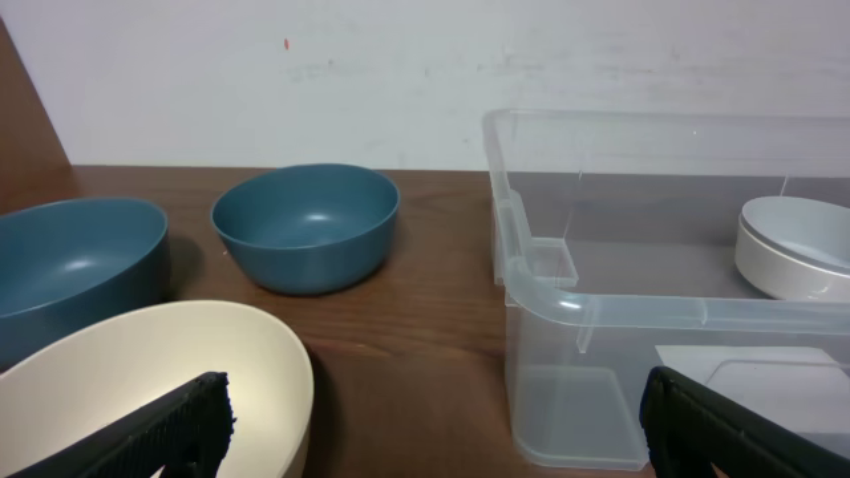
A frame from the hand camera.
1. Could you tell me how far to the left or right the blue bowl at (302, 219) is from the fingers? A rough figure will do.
Left 5 inches
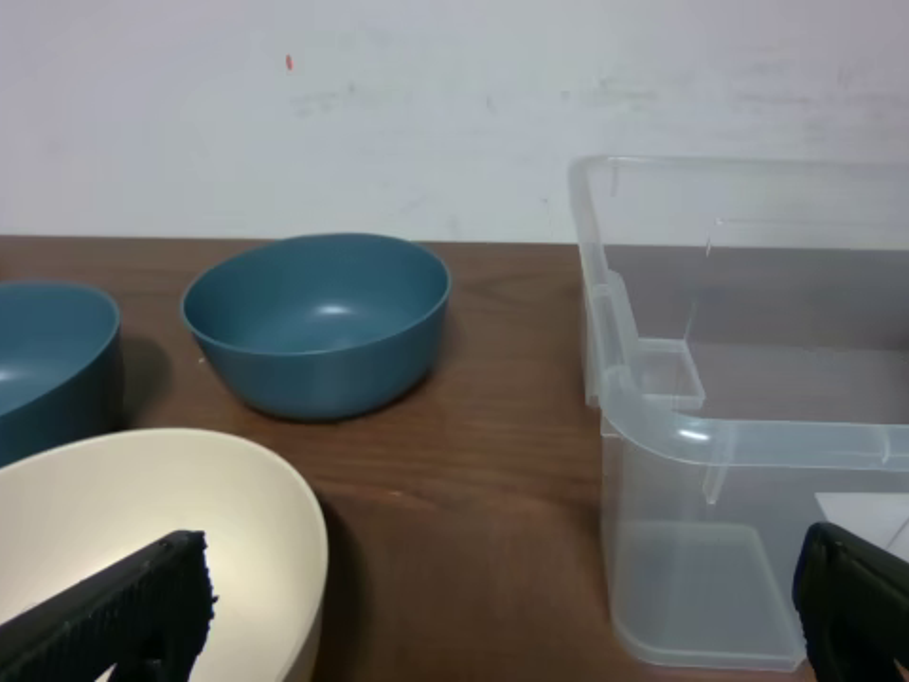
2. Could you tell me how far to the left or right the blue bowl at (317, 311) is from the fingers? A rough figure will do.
Left 5 inches
